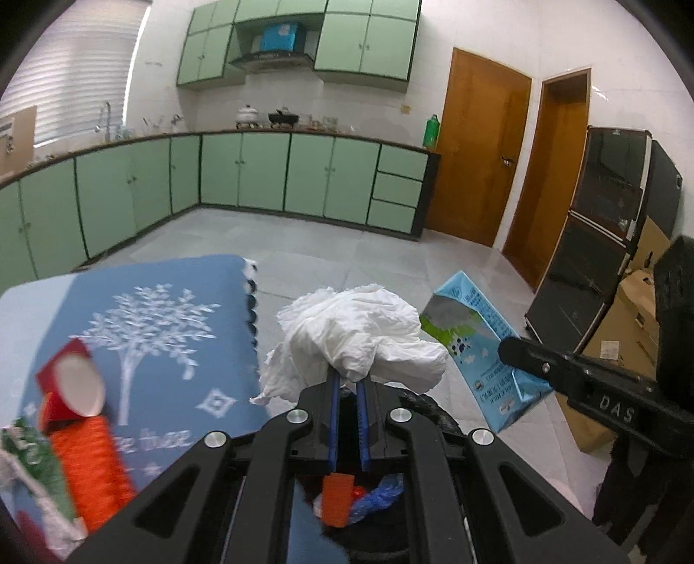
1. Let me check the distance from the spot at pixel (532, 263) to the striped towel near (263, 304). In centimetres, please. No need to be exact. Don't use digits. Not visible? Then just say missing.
missing
